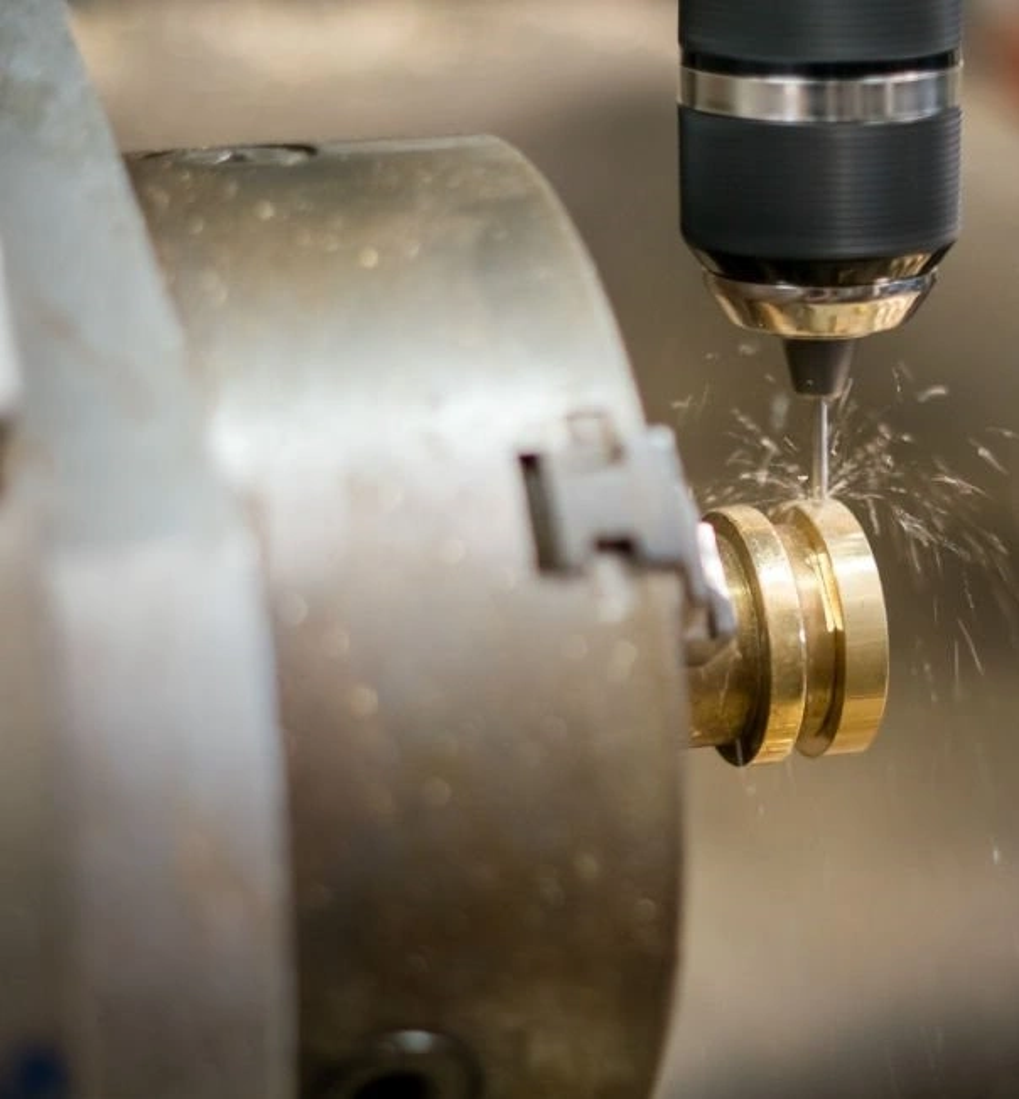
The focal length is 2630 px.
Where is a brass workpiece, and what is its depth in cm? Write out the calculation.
Position in the image: (795, 638)
Endpoints: (778, 760), (808, 503)
Span in the image = √((808 − 778)² + (760 − 503)²) = 259 px
Real span ≈ 3.6 cm
Depth = focal length × real span ÷ span in the image = 2630 × 3.6 ÷ 259 = 36.6 cm
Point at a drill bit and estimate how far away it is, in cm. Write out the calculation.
Position in the image: (820, 451)
Endpoints: (819, 498), (822, 397)
Span in the image = √((822 − 819)² + (498 − 397)²) = 101 px
Real span ≈ 1.8 cm
Depth = focal length × real span ÷ span in the image = 2630 × 1.8 ÷ 101 = 46.9 cm
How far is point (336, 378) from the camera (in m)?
0.305
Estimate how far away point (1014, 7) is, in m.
0.476
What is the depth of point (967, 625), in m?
0.509
